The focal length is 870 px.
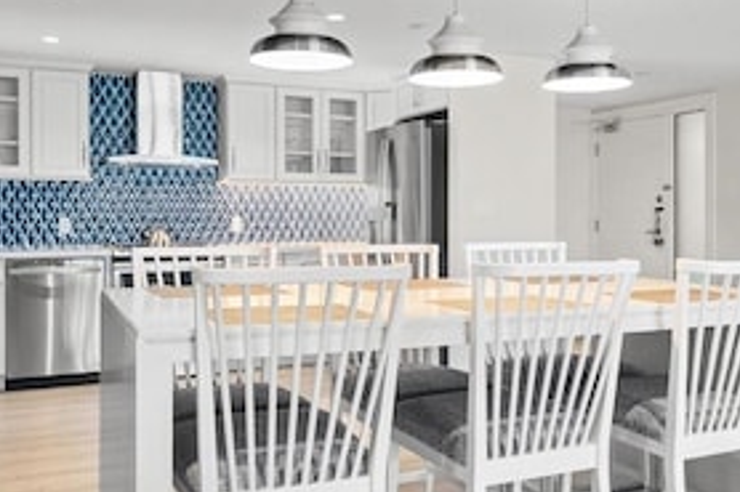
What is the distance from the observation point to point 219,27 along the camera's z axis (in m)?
4.70

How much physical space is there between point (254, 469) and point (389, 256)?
2425 millimetres

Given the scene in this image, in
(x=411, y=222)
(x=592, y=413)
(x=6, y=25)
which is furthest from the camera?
(x=411, y=222)

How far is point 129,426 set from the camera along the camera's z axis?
2051 millimetres

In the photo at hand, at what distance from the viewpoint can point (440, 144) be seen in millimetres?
5514

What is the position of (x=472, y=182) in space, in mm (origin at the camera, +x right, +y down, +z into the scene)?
(655, -410, 5508)

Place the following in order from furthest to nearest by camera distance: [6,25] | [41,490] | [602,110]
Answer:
[602,110], [6,25], [41,490]

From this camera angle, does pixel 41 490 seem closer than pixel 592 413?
No

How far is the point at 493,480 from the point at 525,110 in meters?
3.73

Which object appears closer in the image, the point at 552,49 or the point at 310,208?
the point at 552,49

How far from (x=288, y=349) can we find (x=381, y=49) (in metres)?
3.52

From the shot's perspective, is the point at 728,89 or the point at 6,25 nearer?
the point at 6,25

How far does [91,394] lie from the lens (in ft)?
18.0

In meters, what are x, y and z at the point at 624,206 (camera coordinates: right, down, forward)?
(2.36, -0.38, 8.02)

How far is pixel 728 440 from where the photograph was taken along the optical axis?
2.54m

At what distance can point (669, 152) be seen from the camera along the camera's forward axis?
752cm

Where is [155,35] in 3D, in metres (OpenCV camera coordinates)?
(-1.20, -1.19, 4.94)

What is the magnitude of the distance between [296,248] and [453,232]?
1082 millimetres

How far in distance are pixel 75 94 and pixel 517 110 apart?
2.96m

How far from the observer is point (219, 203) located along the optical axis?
665cm

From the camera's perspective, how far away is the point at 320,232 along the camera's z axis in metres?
6.97

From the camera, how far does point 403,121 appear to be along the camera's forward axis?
6.11m

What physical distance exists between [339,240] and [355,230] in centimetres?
16
